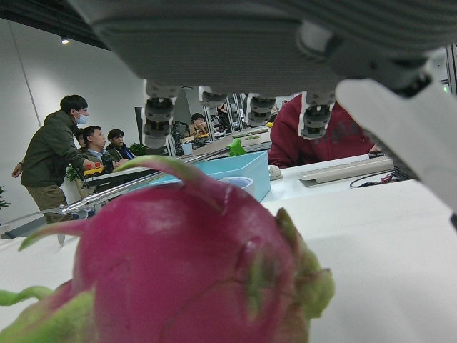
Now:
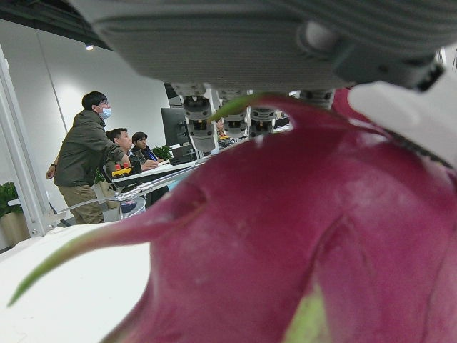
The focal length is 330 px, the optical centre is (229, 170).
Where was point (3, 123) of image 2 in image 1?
out of view
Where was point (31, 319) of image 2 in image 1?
out of view
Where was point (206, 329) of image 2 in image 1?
out of view
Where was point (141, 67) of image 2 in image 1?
on the gripper
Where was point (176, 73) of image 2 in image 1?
on the gripper
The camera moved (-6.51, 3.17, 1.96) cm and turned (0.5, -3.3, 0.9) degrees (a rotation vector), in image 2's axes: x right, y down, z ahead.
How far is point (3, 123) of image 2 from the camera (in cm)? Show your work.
Match in image 1: out of view, so can't triangulate
Depth ~ 55.9 cm
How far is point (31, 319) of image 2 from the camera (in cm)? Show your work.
Match in image 1: out of view, so can't triangulate
Depth ~ 25.6 cm
